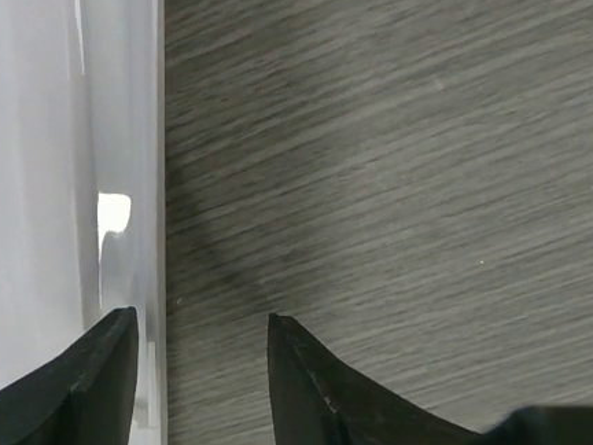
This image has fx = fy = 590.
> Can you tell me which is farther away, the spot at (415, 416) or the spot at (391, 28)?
the spot at (391, 28)
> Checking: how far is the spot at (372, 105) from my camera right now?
about 14.1 centimetres
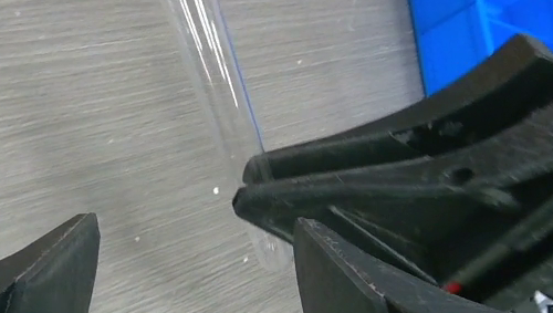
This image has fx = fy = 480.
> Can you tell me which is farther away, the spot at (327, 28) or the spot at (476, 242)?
the spot at (327, 28)
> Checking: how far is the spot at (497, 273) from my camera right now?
about 18.2 centimetres
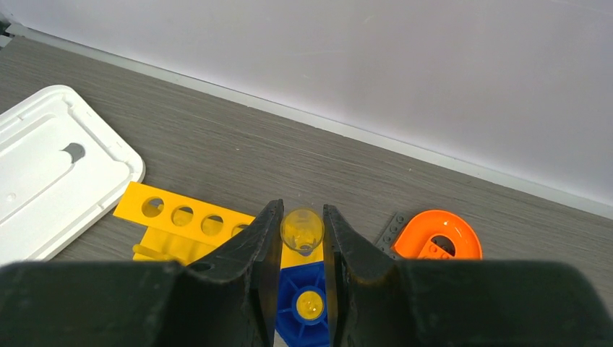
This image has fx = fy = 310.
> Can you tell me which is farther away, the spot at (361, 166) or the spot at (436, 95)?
the spot at (361, 166)
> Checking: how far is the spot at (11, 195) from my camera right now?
about 39.5 centimetres
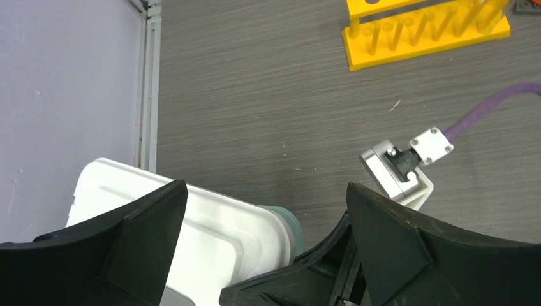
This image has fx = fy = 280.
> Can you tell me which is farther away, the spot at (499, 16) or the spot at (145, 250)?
the spot at (499, 16)
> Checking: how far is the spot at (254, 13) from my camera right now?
about 53.4 centimetres
